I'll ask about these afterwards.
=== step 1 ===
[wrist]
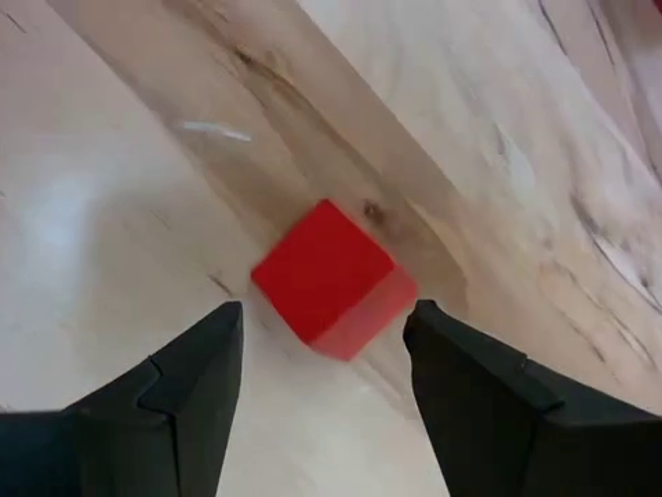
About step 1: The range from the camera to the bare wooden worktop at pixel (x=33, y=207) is 4.6 inches.
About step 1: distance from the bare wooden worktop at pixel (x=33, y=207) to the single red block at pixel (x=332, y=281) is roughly 3.3 inches
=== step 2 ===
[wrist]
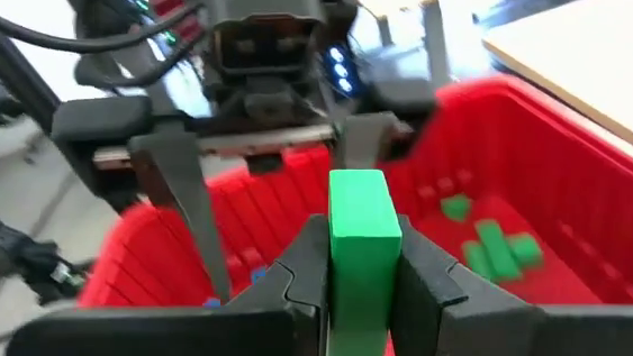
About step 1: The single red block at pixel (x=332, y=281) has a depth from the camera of 4.8 inches.
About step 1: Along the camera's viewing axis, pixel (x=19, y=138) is 4.4 inches out.
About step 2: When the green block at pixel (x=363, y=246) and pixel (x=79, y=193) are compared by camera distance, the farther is pixel (x=79, y=193).
